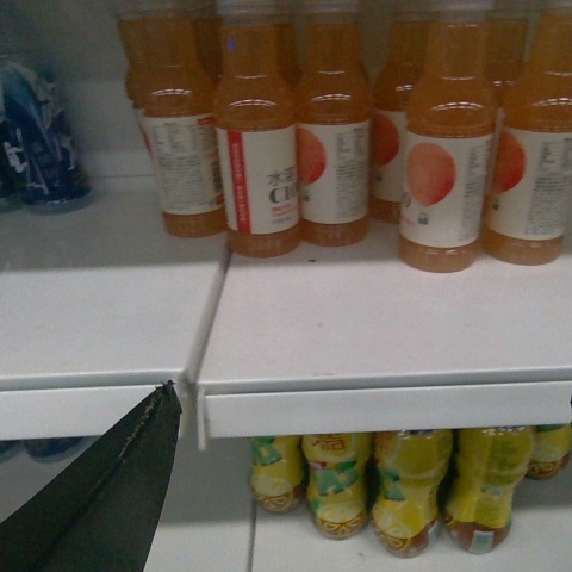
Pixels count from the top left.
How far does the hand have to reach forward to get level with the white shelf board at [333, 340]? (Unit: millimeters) 175
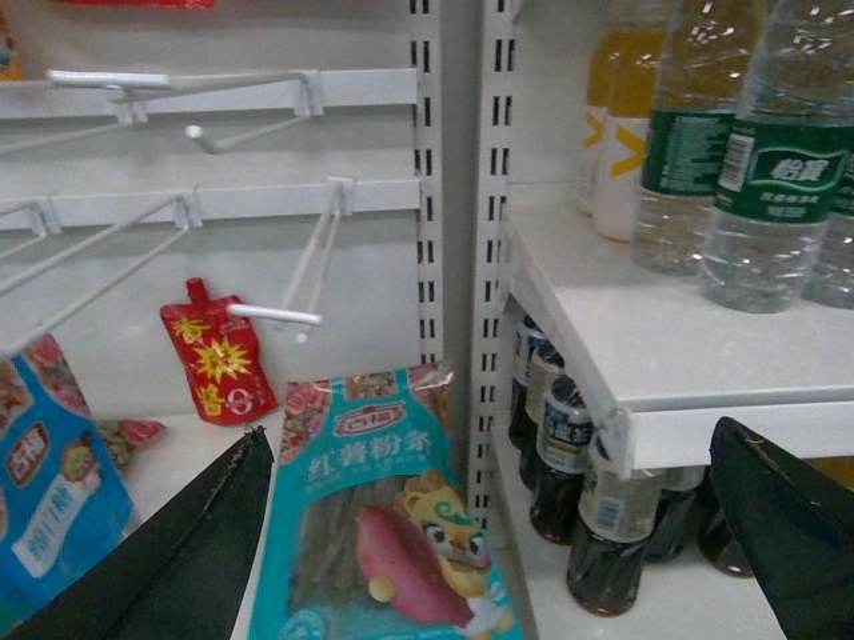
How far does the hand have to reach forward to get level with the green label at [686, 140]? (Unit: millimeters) 289
